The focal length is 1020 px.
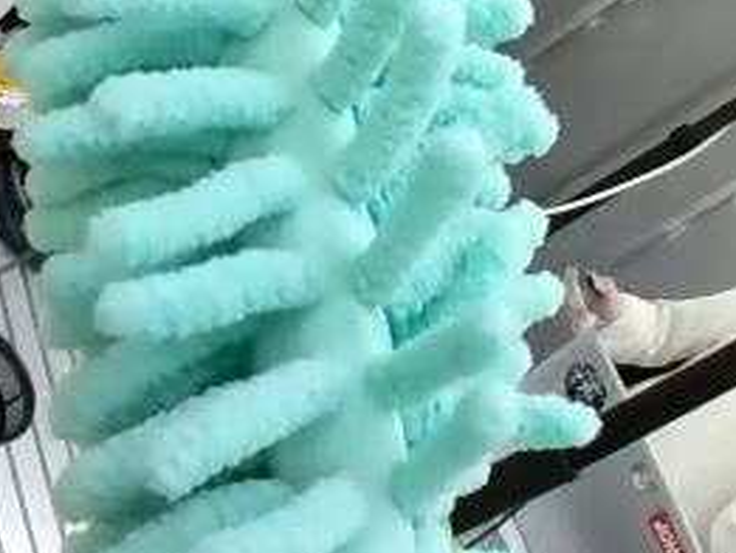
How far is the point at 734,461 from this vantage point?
52.76 inches

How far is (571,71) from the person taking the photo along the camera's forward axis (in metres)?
2.428

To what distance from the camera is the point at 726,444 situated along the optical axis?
1.355m

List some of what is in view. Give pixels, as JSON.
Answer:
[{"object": "duster", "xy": [277, 162]}]

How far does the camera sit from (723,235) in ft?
7.178

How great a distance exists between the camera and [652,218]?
226.1 cm

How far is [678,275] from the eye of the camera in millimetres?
2225

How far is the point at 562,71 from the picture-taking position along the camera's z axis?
7.995ft

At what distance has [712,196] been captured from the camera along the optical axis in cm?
220.3
